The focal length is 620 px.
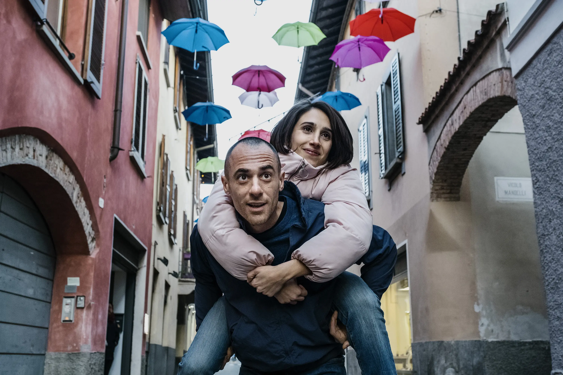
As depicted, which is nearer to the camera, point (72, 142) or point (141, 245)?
point (72, 142)

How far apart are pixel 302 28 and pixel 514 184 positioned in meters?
5.40

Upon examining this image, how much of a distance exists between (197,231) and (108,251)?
6.06 meters

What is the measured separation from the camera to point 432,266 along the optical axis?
29.3 feet

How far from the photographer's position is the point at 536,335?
26.5 ft

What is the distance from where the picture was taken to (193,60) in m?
18.1

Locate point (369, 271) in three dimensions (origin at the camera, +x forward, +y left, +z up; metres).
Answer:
(2.48, -0.35, -0.34)

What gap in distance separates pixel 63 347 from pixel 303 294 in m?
5.51

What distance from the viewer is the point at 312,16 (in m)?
16.7

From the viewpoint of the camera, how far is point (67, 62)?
20.5ft

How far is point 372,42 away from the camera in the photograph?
10797 millimetres

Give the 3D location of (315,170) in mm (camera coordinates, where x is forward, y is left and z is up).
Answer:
(2670, -148, 72)

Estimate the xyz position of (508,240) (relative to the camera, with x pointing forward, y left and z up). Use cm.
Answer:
(854, -314, -73)

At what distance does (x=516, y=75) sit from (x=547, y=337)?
12.6ft

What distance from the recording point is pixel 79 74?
22.3ft

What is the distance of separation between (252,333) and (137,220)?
852 cm

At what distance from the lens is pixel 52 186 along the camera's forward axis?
20.7 feet

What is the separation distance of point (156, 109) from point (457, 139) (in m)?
6.51

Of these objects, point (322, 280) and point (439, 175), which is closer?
point (322, 280)

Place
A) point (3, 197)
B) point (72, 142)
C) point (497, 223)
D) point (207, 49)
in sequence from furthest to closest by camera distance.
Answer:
point (207, 49), point (497, 223), point (72, 142), point (3, 197)

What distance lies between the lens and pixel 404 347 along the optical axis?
1075 centimetres

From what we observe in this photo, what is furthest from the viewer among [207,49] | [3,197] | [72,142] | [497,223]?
[207,49]

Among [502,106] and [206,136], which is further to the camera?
[206,136]
